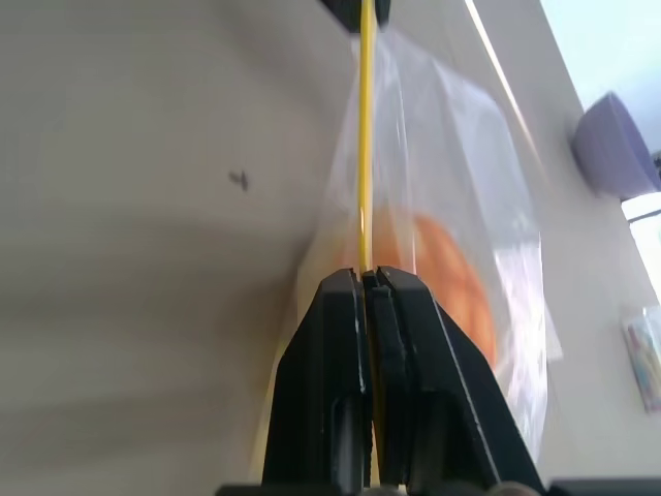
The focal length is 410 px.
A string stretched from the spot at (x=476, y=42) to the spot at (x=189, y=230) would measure 38 centimetres.
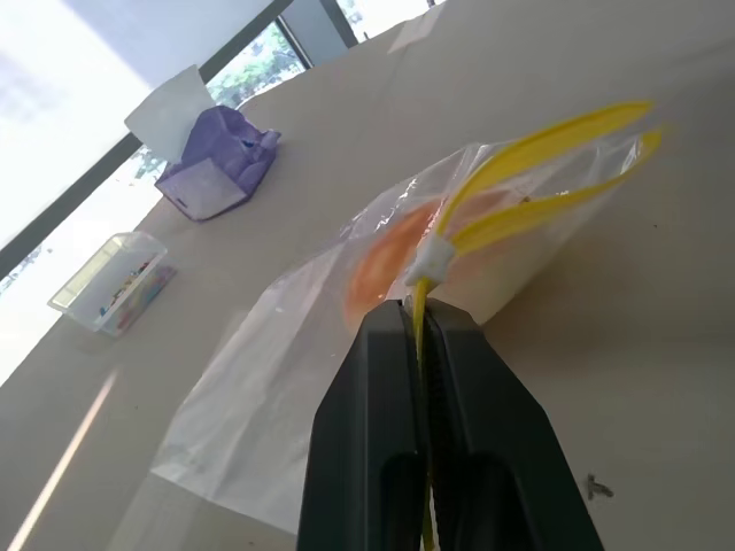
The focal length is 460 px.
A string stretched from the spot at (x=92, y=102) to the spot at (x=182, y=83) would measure 41 centimetres.
